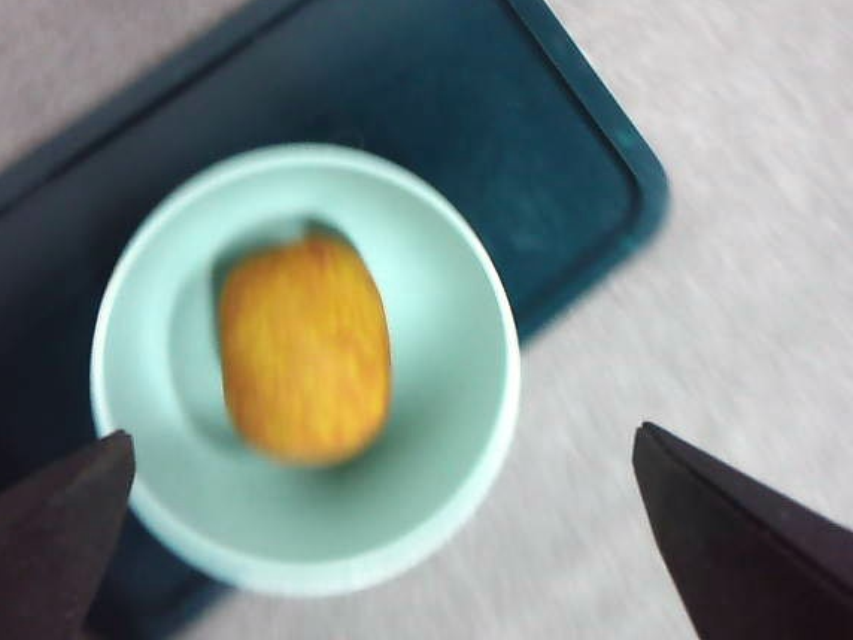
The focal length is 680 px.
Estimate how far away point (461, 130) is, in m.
0.264
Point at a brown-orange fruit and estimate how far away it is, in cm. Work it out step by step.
Pixel: (304, 346)
Edge pixels: (294, 242), (316, 463)
Apparent size = sqrt((316 - 294)^2 + (463 - 242)^2) = 222 px
True size ≈ 7.1 cm
Depth = focal length * true size / apparent size = 680 * 7.1 / 222 = 21.7 cm
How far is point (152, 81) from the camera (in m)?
0.250
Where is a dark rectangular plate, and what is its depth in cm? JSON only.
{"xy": [495, 120], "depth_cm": 26.6}
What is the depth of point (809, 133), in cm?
28.6
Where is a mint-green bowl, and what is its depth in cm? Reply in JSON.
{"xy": [483, 418], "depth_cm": 21.3}
